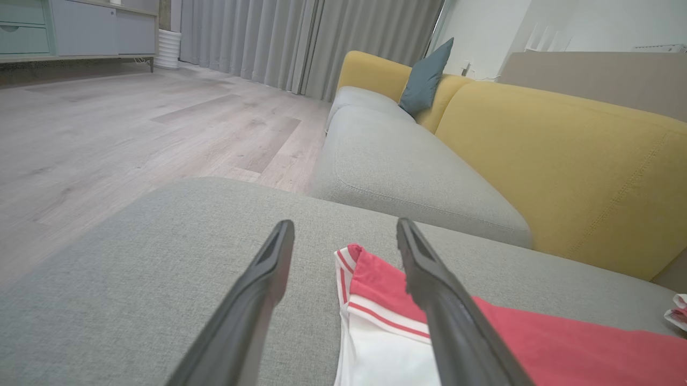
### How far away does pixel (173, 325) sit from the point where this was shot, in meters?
0.189 m

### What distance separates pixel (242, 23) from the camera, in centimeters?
310.1 cm

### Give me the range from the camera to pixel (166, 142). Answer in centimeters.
125.2 cm

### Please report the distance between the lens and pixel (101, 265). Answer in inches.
8.8 in

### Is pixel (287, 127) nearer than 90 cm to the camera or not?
no

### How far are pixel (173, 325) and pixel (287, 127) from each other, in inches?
76.6 in

